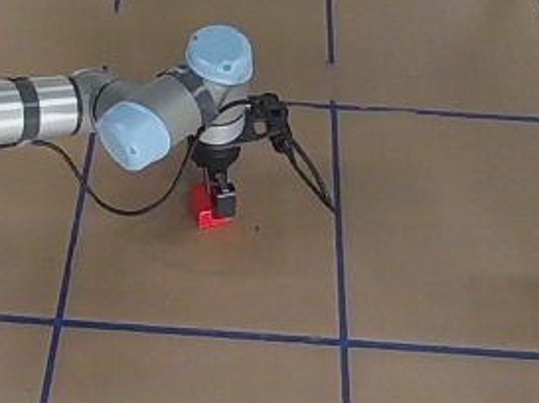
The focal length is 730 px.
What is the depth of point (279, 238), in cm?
109.6
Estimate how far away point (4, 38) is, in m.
1.322
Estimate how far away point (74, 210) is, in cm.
112.2
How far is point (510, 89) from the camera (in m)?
1.261
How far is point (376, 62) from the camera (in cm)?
129.6
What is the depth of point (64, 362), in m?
0.991
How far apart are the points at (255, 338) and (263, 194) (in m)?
0.231
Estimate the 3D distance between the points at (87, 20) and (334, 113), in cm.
48.2
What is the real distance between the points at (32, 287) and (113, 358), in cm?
16.1
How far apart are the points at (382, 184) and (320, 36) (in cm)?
31.8
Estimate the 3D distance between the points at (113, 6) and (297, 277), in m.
0.617
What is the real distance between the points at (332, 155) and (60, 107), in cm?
50.8
